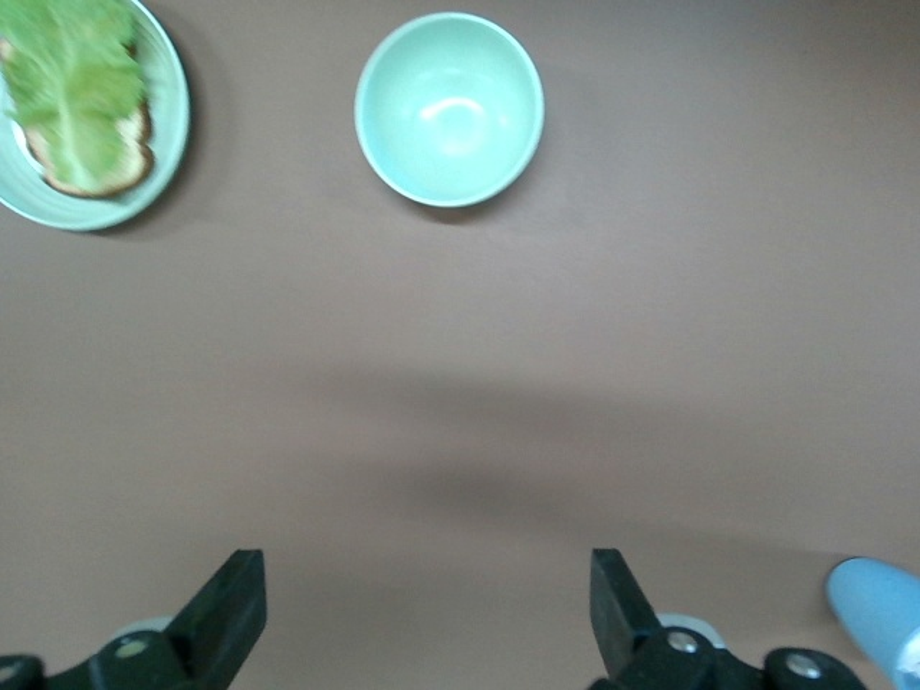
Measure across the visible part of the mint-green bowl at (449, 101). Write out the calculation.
Actual span ≈ 13.7 cm
Edges: (355, 109), (544, 109)
Apparent span = 544 - 355 = 189 px
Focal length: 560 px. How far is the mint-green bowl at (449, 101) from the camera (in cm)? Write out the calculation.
Distance from the camera = focal length × actual span / apparent span = 560 × 13.7 / 189 = 40.6 cm
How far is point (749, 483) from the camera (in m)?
0.467
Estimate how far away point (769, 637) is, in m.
0.482
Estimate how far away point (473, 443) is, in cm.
47.9
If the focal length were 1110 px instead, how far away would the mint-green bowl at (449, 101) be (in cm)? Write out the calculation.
Distance from the camera = focal length × actual span / apparent span = 1110 × 13.7 / 189 = 80.5 cm
